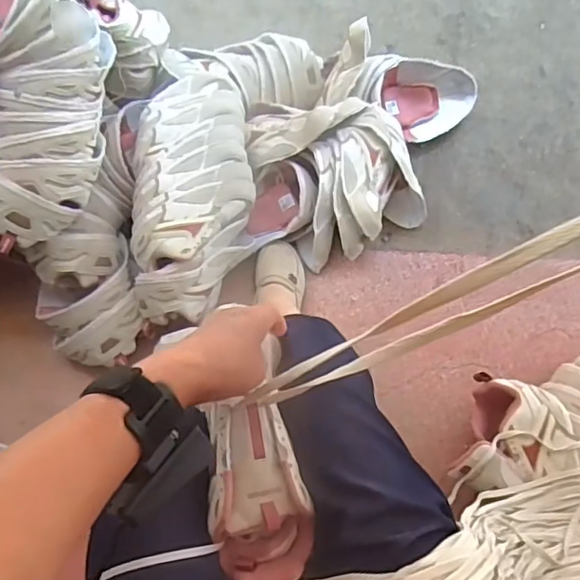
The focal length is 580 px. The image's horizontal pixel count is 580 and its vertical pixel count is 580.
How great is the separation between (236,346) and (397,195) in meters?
0.760

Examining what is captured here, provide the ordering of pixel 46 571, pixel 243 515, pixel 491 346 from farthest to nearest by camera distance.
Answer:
pixel 491 346, pixel 243 515, pixel 46 571

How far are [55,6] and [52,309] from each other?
0.486m

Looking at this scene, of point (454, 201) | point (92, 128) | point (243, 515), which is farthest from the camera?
point (454, 201)

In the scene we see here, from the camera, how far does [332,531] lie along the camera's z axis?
0.466 metres

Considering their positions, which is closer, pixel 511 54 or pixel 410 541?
pixel 410 541

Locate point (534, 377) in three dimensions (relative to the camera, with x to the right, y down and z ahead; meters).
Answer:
(0.408, 0.146, 0.960)

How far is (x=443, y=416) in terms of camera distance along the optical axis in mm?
941

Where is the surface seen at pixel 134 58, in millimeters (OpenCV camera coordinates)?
(-304, -451, 1122)

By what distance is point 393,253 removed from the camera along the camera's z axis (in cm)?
106.7

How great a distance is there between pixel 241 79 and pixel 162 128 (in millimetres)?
233

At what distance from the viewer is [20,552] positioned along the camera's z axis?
0.252 meters

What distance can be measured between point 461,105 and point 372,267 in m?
0.440

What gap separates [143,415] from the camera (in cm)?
32.5

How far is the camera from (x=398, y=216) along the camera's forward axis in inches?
42.89

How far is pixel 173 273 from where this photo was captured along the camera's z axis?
0.875m

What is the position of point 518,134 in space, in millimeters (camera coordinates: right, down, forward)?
(497, -337, 1252)

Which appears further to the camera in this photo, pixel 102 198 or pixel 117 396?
pixel 102 198

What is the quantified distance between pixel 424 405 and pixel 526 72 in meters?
0.893

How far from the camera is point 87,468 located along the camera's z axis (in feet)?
0.963

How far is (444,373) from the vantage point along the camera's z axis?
95.3 cm

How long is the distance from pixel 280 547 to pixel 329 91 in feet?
3.002
